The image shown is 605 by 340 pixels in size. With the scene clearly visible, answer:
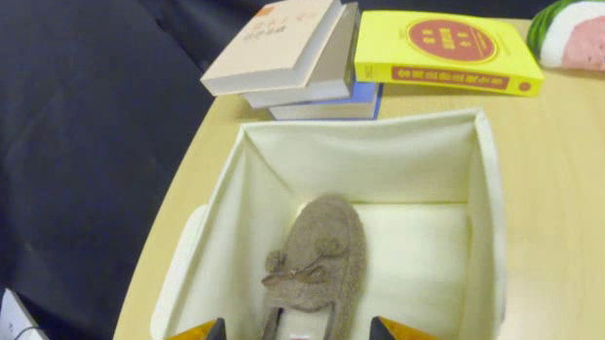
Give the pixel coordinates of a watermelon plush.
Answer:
(598, 36)

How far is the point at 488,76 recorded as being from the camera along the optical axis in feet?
1.170

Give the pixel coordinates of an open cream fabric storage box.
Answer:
[482,191]

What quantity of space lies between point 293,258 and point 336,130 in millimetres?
142

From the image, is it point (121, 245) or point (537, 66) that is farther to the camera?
point (121, 245)

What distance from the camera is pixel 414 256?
27.4cm

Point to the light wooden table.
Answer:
[598, 286]

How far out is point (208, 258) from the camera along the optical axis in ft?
0.669

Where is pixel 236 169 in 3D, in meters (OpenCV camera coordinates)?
(-0.051, -0.001, 0.239)

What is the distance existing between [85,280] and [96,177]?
1.233ft

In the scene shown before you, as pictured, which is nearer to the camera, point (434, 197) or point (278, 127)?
point (278, 127)

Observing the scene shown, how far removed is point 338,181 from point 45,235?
33.86 inches

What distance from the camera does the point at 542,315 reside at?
20.3 cm

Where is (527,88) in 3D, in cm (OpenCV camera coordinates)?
(31.7, -13.9, 34.6)

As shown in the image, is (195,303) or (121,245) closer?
(195,303)

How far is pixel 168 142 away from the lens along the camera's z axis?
0.921 metres

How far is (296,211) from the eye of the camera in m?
0.326

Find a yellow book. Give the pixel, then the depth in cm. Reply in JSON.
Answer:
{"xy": [447, 55], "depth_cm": 38.0}

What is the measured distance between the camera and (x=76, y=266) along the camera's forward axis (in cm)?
72.2

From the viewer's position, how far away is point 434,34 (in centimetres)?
41.3

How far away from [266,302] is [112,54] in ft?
2.736
